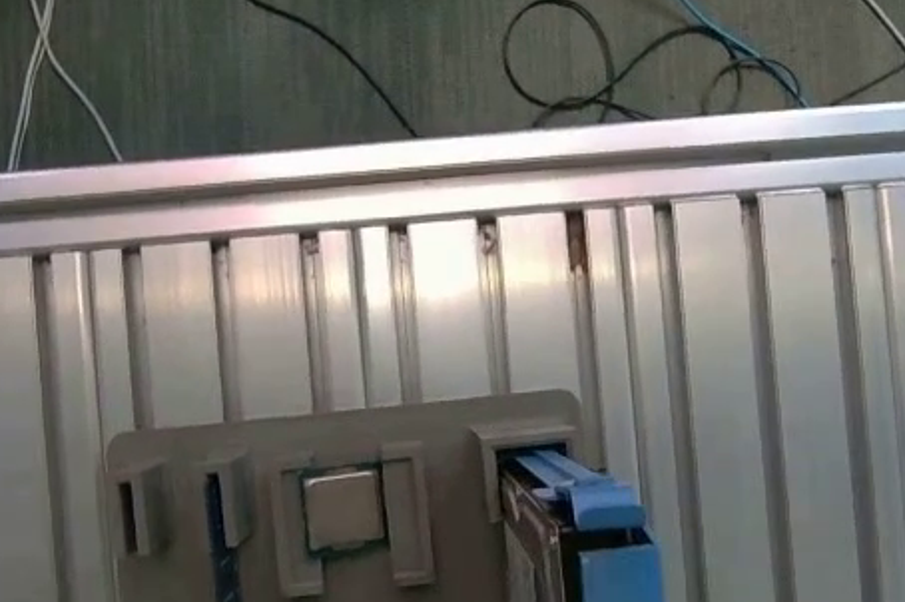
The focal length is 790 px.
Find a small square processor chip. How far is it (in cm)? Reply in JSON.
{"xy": [341, 509], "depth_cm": 33.4}
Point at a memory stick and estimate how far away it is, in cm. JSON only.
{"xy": [228, 555], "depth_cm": 32.8}
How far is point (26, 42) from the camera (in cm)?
119.5
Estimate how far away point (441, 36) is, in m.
1.204
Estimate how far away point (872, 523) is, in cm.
35.7
